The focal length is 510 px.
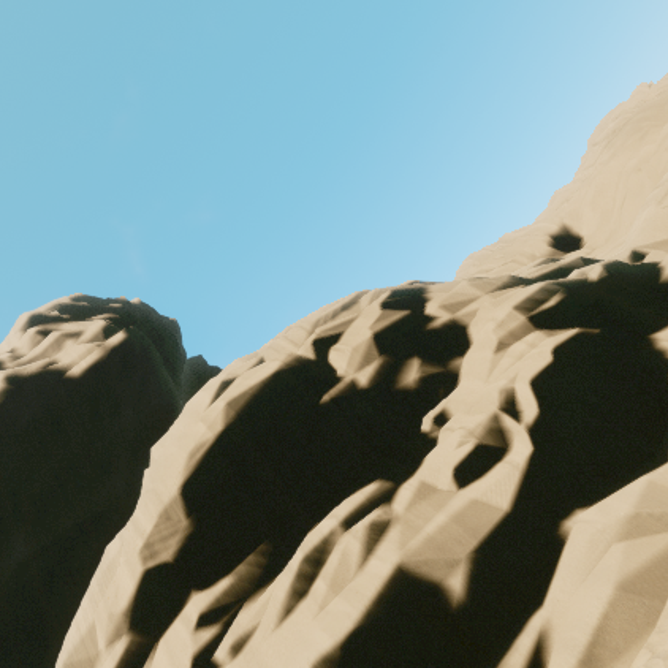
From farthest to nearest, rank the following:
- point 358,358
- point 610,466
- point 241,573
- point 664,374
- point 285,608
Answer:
point 358,358, point 664,374, point 610,466, point 241,573, point 285,608

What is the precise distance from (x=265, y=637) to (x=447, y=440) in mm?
5597

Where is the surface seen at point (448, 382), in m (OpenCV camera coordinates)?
(3.03, 1.30, 14.57)

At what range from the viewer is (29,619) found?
21247 mm

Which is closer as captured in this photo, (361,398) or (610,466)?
(610,466)

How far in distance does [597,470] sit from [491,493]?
2.39m

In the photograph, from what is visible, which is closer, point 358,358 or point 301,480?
point 301,480

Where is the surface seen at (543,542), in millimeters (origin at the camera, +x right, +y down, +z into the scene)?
(3887, 3940, 10523)

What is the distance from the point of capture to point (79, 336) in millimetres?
32846

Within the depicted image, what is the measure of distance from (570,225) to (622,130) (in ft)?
19.3

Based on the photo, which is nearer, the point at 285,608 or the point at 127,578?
the point at 285,608

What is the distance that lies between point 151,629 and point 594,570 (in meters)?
8.77

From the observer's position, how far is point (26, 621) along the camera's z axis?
21.2 meters

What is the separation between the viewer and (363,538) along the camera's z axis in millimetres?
10578

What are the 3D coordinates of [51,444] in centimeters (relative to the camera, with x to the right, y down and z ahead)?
(-1491, 582, 2519)

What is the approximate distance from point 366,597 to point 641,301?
36.2 feet

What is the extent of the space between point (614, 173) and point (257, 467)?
27.3m

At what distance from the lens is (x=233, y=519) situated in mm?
11770

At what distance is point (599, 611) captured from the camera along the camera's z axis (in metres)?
8.72

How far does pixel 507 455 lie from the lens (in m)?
11.6

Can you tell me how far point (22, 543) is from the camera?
22866mm

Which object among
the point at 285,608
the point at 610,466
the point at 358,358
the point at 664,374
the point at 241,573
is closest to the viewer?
the point at 285,608

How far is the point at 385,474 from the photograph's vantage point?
40.2ft
